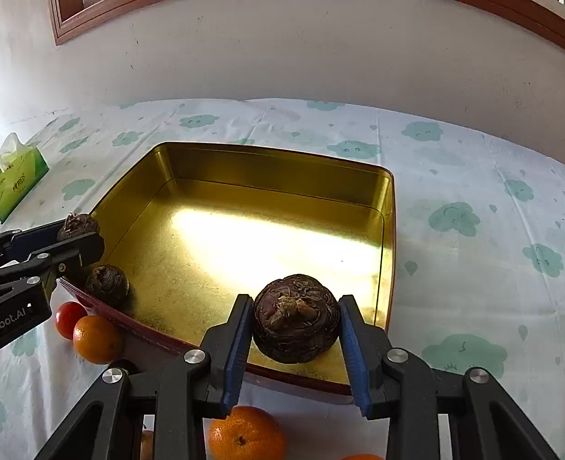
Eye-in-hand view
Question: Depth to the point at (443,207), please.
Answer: 25.6 cm

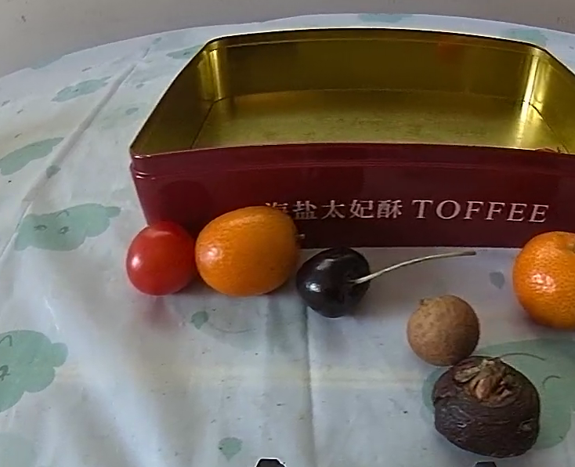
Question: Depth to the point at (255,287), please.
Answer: 18.0 cm

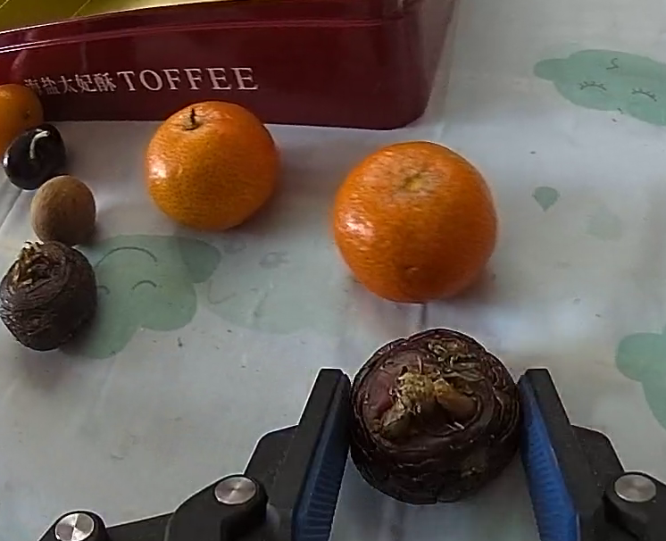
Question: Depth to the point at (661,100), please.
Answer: 17.3 cm

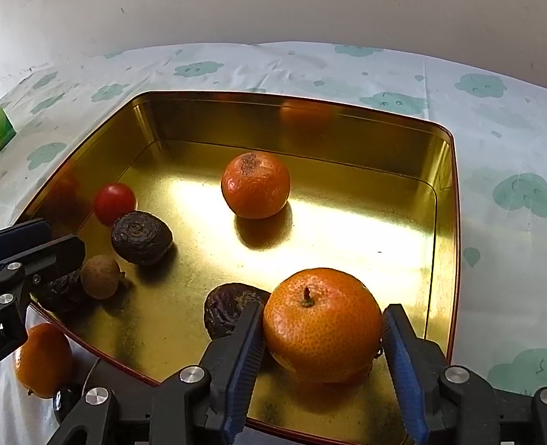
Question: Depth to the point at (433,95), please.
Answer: 29.0 cm

